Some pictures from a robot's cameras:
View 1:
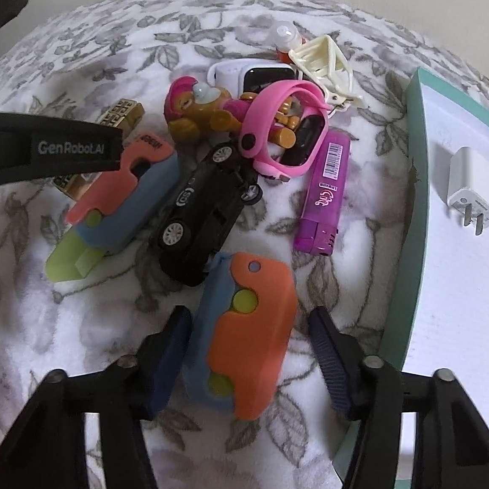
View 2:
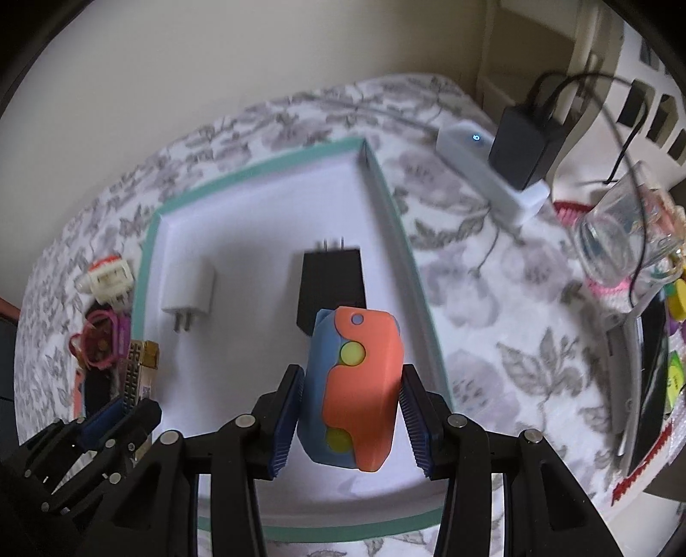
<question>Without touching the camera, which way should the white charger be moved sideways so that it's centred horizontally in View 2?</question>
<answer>right</answer>
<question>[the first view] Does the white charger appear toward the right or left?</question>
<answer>right</answer>
